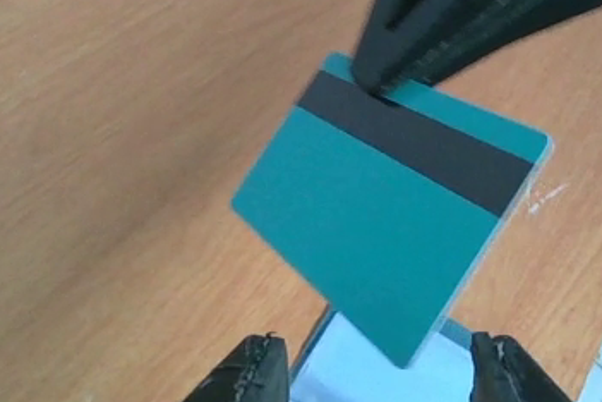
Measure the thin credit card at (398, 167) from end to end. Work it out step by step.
Real span ≈ 5.3 cm
Edge pixels: (318, 289), (447, 95)
Span in pixels = √((447 - 318)² + (289 - 95)²) = 233 px
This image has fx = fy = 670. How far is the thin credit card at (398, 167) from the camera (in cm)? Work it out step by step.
Distance from the camera = focal length · real span / span in pixels = 670 · 5.3 / 233 = 15.2 cm
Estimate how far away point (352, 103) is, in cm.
17.3
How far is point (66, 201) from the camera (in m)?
0.38
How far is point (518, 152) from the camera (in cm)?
13.6
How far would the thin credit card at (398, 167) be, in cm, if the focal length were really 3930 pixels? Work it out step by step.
Distance from the camera = focal length · real span / span in pixels = 3930 · 5.3 / 233 = 89.4 cm
